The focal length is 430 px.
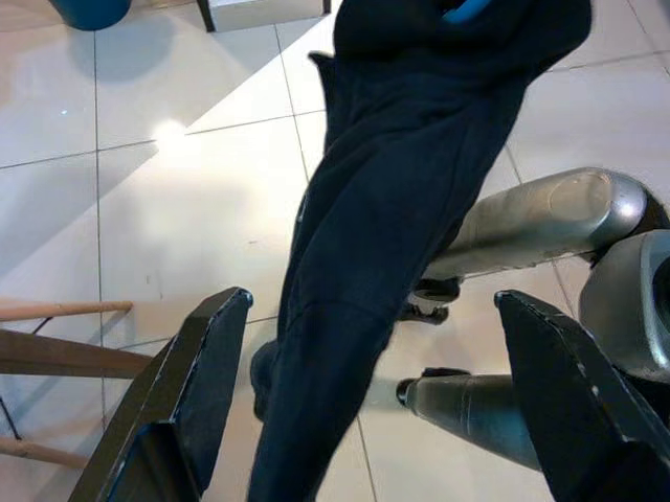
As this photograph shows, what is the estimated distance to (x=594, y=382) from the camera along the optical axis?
0.239 ft

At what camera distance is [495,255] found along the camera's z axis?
46.1 cm

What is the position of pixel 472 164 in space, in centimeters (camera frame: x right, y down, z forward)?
(5.6, -3.6, 17.5)

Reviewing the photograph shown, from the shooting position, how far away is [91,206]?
102.6 cm

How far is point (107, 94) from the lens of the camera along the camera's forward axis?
3.684 feet

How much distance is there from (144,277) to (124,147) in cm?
35.5

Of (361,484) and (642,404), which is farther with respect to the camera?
(361,484)

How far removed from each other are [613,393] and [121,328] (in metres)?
1.034

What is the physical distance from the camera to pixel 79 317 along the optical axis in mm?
946

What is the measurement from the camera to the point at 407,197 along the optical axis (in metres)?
0.160

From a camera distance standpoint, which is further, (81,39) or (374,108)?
(81,39)

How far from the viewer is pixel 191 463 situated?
0.071 meters

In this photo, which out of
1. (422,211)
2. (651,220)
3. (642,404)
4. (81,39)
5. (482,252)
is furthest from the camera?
(81,39)

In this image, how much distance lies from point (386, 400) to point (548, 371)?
906mm

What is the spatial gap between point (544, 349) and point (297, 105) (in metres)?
1.152

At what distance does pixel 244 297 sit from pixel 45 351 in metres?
0.603

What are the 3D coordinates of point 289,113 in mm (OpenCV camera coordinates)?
(-130, -373, 1151)

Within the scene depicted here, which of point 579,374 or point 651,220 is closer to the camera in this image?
point 579,374

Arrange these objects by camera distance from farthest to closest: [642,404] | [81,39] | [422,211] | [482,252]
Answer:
[81,39]
[482,252]
[422,211]
[642,404]

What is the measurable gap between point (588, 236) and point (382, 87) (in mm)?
268

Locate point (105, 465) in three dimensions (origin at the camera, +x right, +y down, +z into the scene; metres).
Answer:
(-0.033, 0.031, 0.060)

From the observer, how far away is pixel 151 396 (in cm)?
7.1

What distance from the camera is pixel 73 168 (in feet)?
3.446
